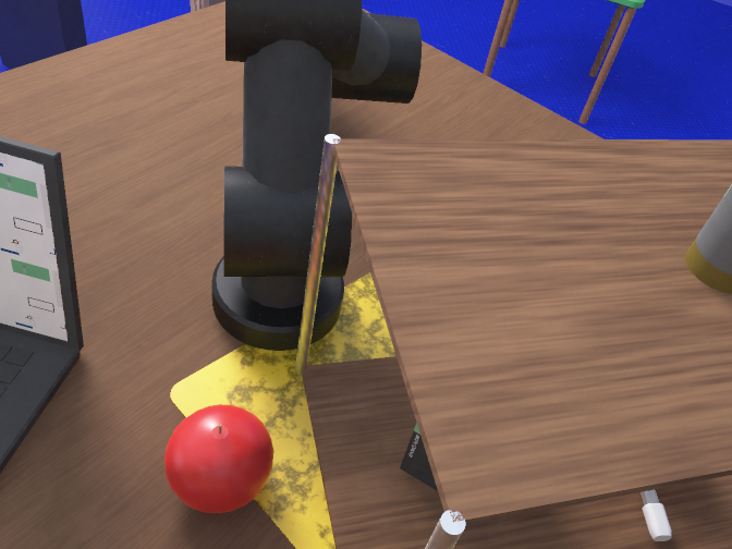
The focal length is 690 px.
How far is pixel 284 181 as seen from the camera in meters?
0.594

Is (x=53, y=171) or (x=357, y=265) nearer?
(x=53, y=171)

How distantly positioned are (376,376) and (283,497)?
146 millimetres

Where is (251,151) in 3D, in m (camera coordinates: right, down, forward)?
(-0.098, -0.105, 0.600)

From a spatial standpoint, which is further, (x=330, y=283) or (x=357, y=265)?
(x=357, y=265)

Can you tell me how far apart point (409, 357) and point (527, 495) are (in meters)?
0.089

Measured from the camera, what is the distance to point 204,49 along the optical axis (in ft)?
3.404

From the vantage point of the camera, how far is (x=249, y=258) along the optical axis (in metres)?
0.598

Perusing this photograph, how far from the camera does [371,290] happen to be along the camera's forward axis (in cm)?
75.0

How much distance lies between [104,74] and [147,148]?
172mm

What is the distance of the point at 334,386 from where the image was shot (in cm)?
64.9

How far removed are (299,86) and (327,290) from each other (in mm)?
207

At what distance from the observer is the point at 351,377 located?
0.659m

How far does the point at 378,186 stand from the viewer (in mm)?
444

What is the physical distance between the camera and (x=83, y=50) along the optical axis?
98.5 centimetres

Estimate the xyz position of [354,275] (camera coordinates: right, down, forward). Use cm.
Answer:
(-1.2, 0.1, 76.3)

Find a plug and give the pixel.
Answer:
(656, 516)
